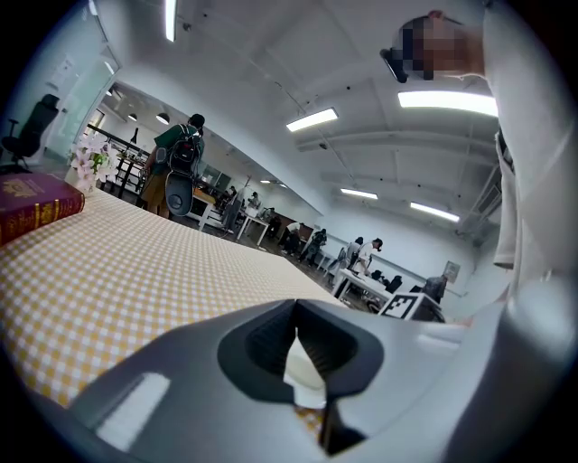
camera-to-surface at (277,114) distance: 2.9 meters.
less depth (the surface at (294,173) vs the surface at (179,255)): The surface at (179,255).
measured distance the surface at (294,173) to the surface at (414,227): 4.1 meters.
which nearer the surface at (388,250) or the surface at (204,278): The surface at (204,278).
